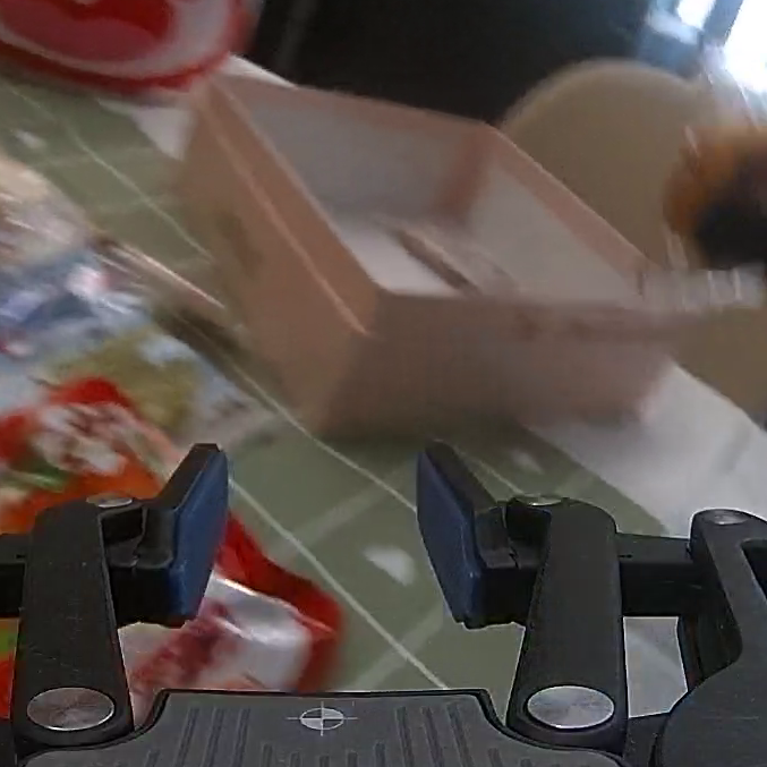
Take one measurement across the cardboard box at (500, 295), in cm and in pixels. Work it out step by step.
Actual span ≈ 23.4 cm
Edges: (199, 239), (677, 329)
Span in the image = sqrt((677 - 199)^2 + (329 - 239)^2) = 486 px
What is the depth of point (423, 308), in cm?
30.2
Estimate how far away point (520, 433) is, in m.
0.364
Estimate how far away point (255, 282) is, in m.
0.363
